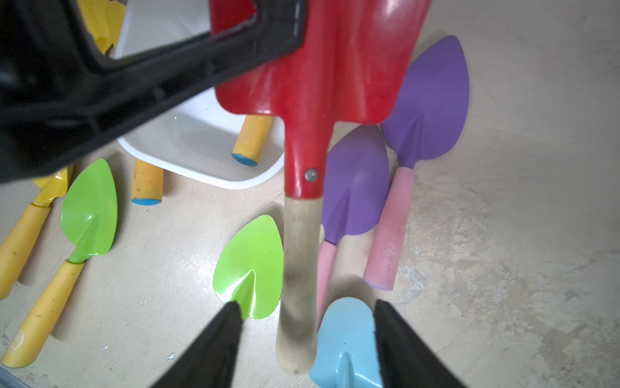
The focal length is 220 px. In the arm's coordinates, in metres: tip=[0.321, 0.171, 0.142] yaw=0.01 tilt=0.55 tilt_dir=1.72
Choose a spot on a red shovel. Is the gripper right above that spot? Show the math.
Red shovel: pixel (336, 81)
Where the gripper would land: (308, 309)
Error right in the image ≈ 0.013 m
Error up in the image ≈ 0.094 m
Image right, in the arm's axes = (cos(yaw), sin(yaw)) = (cos(0.01), sin(0.01)) = (1.000, 0.010)
Image up, in the arm's axes = (-sin(yaw), cos(yaw)) = (-0.010, 1.000)
Move = error right × image right + error up × image up = 0.013 × (1.000, 0.010) + 0.094 × (-0.010, 1.000) = (0.012, 0.094) m
Target = tip + move = (0.321, 0.171) + (0.012, 0.094) = (0.333, 0.265) m
Length of the move = √(0.012² + 0.094²) = 0.095 m
Lined up (within 0.02 m)? 0.095 ≥ 0.02, so no
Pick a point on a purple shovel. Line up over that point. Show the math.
Purple shovel: pixel (423, 125)
Where the gripper would land: (308, 309)
Error right in the image ≈ 0.105 m
Error up in the image ≈ 0.122 m
Image right, in the arm's axes = (cos(yaw), sin(yaw)) = (cos(0.01), sin(0.01)) = (1.000, 0.010)
Image up, in the arm's axes = (-sin(yaw), cos(yaw)) = (-0.010, 1.000)
Move = error right × image right + error up × image up = 0.105 × (1.000, 0.010) + 0.122 × (-0.010, 1.000) = (0.104, 0.123) m
Target = tip + move = (0.321, 0.171) + (0.104, 0.123) = (0.425, 0.294) m
Length of the move = √(0.104² + 0.123²) = 0.161 m
Lined up before moving (within 0.02 m)? 0.161 ≥ 0.02, so no
